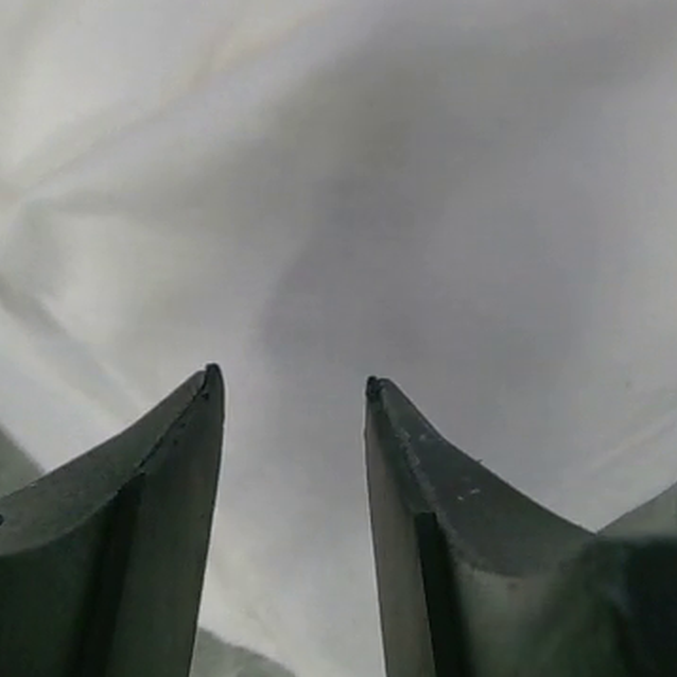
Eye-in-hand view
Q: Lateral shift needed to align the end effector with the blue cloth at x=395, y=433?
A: Not in this picture.
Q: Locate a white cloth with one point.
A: x=477, y=129
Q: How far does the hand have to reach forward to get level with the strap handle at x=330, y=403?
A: Not in view.
